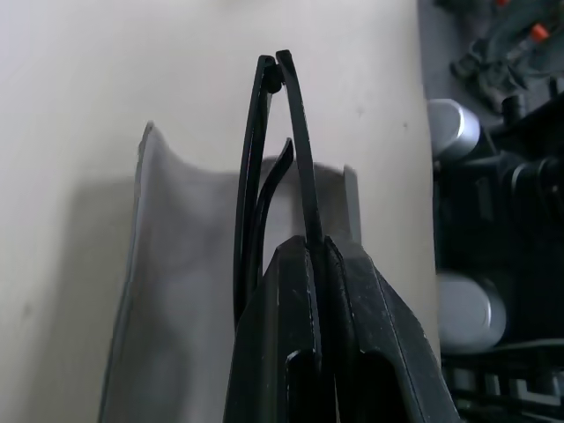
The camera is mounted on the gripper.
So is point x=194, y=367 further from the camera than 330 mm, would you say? No.
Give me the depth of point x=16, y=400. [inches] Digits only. 5
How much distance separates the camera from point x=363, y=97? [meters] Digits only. 0.23
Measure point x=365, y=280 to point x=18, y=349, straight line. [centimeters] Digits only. 13
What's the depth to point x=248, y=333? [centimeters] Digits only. 6
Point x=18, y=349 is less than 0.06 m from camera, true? No.
